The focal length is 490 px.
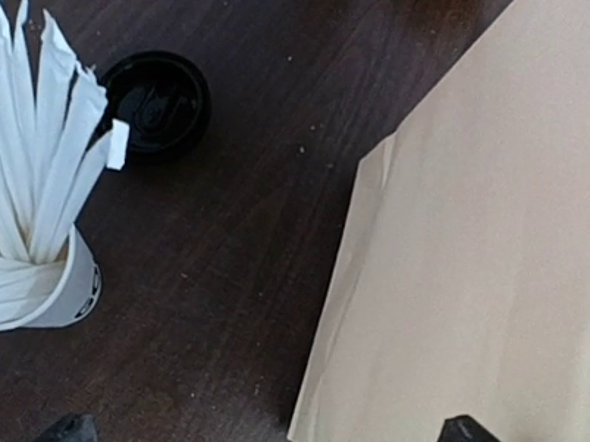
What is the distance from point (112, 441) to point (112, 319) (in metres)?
0.09

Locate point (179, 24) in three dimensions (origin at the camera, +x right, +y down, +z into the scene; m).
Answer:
(-0.101, -0.175, 0.407)

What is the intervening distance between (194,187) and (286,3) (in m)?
0.20

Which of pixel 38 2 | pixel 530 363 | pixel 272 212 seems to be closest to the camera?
pixel 530 363

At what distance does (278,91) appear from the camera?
39.7 centimetres

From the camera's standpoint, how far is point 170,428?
0.31 meters

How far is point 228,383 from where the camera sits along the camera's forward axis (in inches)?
12.79

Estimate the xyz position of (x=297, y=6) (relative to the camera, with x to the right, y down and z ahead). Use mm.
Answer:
(4, -198, 428)

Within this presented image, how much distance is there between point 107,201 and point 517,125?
292 mm

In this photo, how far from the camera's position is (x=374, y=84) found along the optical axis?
41.2 cm

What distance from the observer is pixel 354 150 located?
1.276 ft

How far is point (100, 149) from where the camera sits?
152mm

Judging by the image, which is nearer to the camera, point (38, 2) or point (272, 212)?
point (272, 212)

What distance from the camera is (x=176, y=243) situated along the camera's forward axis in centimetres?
34.9

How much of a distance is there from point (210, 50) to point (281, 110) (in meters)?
0.08

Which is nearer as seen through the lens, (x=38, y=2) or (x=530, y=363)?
(x=530, y=363)

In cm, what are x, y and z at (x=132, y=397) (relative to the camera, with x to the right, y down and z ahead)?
(-10.9, 12.2, 31.3)

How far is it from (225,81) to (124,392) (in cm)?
25.5

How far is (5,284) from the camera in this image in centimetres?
23.5

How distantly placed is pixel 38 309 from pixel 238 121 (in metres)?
0.22

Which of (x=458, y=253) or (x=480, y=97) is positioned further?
(x=480, y=97)

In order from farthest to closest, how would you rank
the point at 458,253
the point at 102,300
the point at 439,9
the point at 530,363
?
1. the point at 439,9
2. the point at 102,300
3. the point at 458,253
4. the point at 530,363

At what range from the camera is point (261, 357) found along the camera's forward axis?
33.3cm
